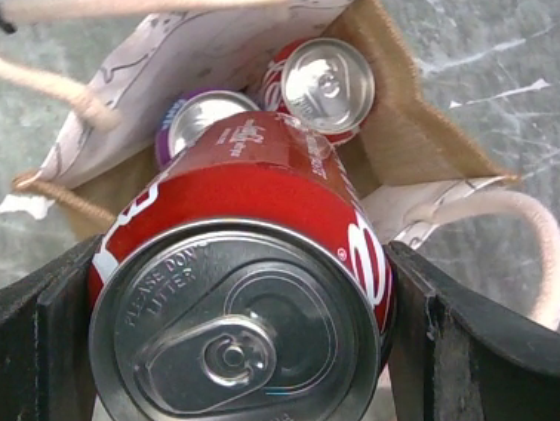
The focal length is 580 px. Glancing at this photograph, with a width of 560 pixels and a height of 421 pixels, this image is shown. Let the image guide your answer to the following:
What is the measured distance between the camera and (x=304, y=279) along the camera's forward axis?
10.5 centimetres

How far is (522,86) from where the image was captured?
0.485 metres

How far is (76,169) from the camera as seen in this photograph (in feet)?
0.918

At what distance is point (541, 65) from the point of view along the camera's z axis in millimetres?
490

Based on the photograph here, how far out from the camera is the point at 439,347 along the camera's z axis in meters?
0.100

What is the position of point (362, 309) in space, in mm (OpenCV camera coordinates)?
(15, 18, 107)

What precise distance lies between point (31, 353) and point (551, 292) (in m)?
0.191

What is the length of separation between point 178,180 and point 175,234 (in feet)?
0.056

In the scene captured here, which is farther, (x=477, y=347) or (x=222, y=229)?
(x=222, y=229)

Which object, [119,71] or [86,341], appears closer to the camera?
[86,341]

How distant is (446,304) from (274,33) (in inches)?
10.68

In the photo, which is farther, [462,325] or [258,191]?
[258,191]

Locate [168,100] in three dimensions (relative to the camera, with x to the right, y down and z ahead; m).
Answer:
(-0.068, -0.067, 0.348)

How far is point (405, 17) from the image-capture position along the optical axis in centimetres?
46.1

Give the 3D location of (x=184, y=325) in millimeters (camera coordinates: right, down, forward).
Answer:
(-17, 21, 106)

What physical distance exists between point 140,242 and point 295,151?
4.8 centimetres

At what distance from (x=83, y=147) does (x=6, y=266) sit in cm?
15.6

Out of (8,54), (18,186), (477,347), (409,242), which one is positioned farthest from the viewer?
(8,54)

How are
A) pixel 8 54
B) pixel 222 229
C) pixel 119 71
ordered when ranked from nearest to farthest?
pixel 222 229
pixel 119 71
pixel 8 54

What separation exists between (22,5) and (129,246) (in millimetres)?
161

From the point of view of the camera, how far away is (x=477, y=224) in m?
0.472

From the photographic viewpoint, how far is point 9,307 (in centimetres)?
9.2

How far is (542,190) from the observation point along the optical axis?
48.7 centimetres
